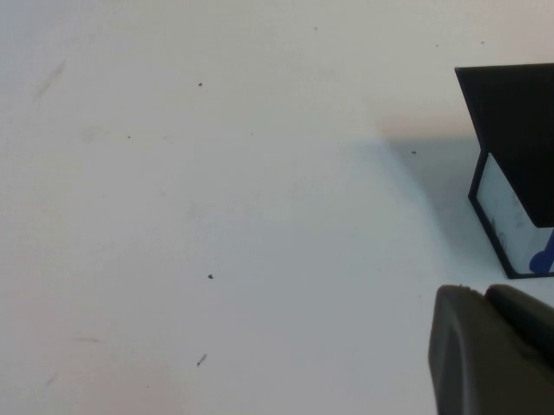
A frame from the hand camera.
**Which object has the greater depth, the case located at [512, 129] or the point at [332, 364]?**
Of the pair the case located at [512, 129] and the point at [332, 364], the one farther out is the case located at [512, 129].

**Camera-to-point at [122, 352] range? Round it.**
Measured from the camera, the point at [122, 352] is 0.25m away.

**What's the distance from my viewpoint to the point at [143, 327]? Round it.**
Judging by eye, the point at [143, 327] is 0.26m from the camera.

